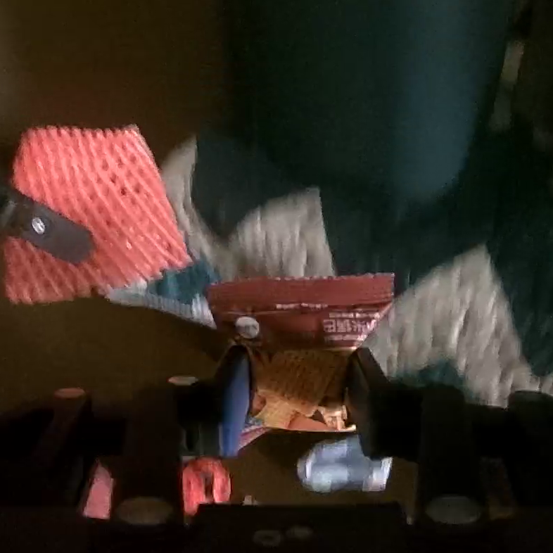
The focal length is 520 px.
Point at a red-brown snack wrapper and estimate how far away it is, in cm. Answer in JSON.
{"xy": [298, 328], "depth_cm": 13.8}
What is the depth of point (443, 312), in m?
0.358
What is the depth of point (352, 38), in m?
0.318
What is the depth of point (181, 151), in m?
0.485
